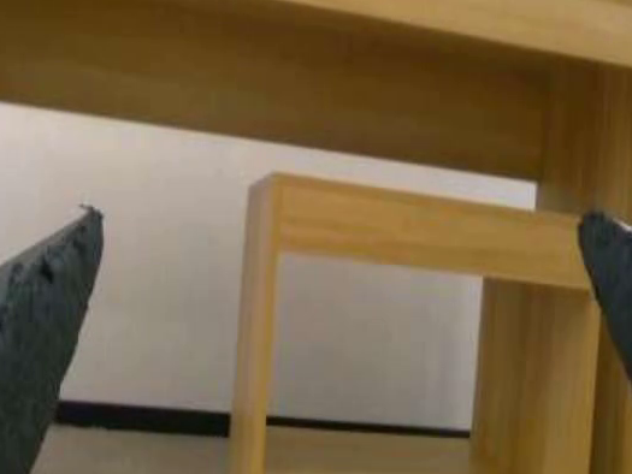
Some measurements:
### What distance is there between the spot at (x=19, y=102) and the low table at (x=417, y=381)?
Approximately 108.3 cm

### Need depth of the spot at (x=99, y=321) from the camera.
Approximately 141.0 cm

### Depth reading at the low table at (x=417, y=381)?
Approximately 156.4 cm

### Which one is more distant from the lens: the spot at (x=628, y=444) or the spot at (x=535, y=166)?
The spot at (x=535, y=166)

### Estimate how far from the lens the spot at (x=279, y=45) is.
Approximately 119.1 cm

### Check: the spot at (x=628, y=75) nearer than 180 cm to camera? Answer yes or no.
Yes

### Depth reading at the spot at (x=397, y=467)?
Approximately 111.9 cm

